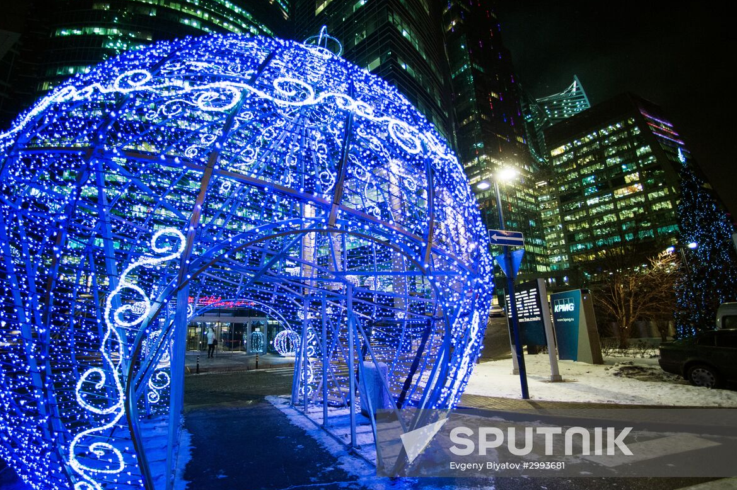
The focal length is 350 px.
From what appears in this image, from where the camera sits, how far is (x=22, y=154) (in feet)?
9.59

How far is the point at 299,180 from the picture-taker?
6.30m

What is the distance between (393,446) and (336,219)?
405cm

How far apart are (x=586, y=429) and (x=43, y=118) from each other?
27.9ft

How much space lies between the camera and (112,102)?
321 cm

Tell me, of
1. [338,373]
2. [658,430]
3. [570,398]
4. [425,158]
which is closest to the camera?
[425,158]

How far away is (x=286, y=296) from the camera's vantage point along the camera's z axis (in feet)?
22.2

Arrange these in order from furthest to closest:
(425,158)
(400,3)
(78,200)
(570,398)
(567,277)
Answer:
(567,277) > (400,3) > (570,398) > (425,158) > (78,200)

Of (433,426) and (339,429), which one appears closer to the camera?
(433,426)

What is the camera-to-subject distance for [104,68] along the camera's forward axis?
131 inches

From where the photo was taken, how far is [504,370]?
1374cm

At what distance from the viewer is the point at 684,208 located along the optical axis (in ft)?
77.5

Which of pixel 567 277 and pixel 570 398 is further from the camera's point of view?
pixel 567 277

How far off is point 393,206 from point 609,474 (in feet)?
15.0

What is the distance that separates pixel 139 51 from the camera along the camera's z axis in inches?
143

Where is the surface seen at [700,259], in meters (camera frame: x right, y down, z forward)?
(17.73, 0.77, 20.37)

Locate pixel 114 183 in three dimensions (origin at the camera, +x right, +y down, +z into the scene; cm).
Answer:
(-345, -83, 457)

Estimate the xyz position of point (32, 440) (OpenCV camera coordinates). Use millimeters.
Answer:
(-3076, 1791, 3036)

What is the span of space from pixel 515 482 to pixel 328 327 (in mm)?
5907

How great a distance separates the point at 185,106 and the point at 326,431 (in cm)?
571

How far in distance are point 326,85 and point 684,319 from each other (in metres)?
23.6

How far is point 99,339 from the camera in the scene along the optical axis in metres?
4.56

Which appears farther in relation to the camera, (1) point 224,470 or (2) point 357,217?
(1) point 224,470
